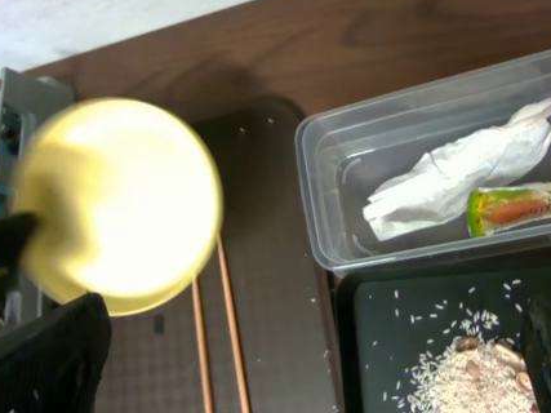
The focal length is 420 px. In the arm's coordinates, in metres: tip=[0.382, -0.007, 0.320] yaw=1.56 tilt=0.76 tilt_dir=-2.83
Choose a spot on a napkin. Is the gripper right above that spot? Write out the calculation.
Napkin: pixel (462, 167)
Where the gripper would land: (408, 310)
Gap right in the image ≈ 0.059 m
Gap up in the image ≈ 0.130 m
Image right, in the arm's axes = (cos(yaw), sin(yaw)) = (cos(1.56), sin(1.56)) = (0.011, 1.000)
Image up, in the arm's axes = (-sin(yaw), cos(yaw)) = (-1.000, 0.011)
Move = gap right × image right + gap up × image up = 0.059 × (0.011, 1.000) + 0.130 × (-1.000, 0.011) = (-0.129, 0.060) m
Goal = tip + move = (0.382, -0.007) + (-0.129, 0.060) = (0.253, 0.053) m
Length of the move = √((-0.129)² + 0.060²) = 0.142 m
Lined up (within 0.02 m)? 0.142 ≥ 0.02, so no
